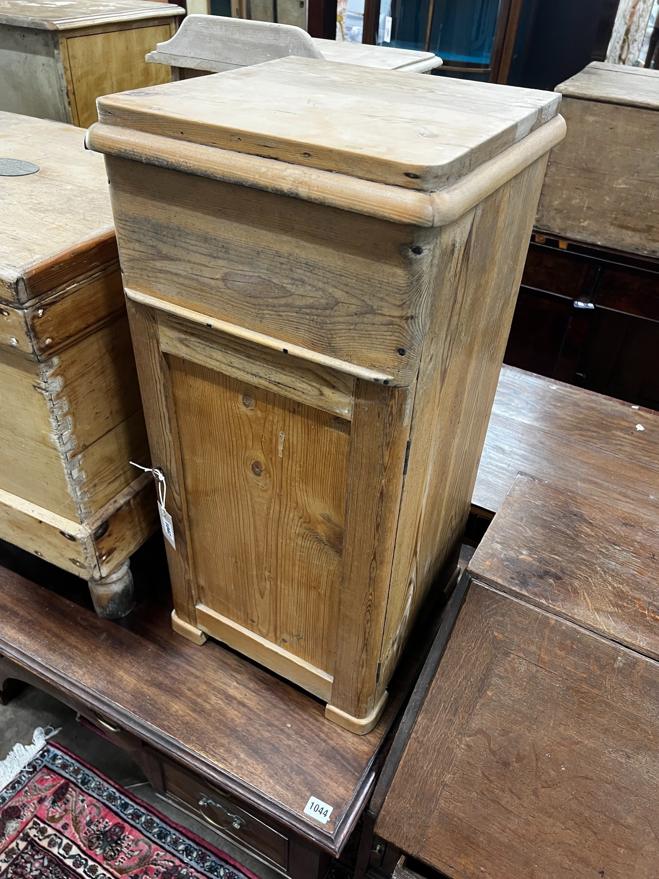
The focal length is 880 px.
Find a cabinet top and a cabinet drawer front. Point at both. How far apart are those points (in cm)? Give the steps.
Cabinet top: pixel (342, 117), depth ≈ 84.5 cm
Cabinet drawer front: pixel (277, 265), depth ≈ 83.2 cm
Offset across the image ≈ 15.7 cm
Depth offset = 84.5 - 83.2 = 1.3 cm
Distance = √(offset across the image² + depth offset²) = √(15.7² + 1.3²) = 15.8 cm
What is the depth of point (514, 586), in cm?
113.2
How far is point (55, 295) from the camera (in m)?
0.979
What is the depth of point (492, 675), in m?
1.078
